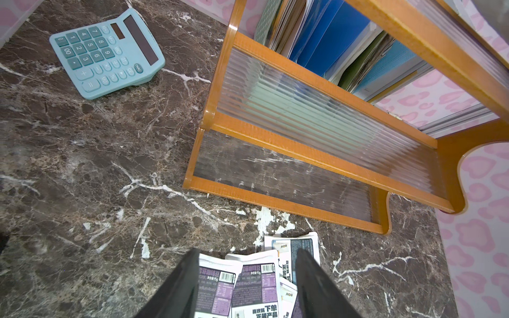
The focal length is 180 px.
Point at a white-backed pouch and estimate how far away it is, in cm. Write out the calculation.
Position in the image: (257, 292)
Edge pixels: (235, 287), (279, 283)
Size in pixels = √((279 - 235)² + (287 - 283)²) = 44 px
Actual size ≈ 7.9 cm
Depth = focal length × actual size / size in pixels = 180 × 7.9 / 44 = 32.3 cm
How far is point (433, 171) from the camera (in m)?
0.358
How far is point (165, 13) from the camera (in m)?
0.403
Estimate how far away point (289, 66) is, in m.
0.264
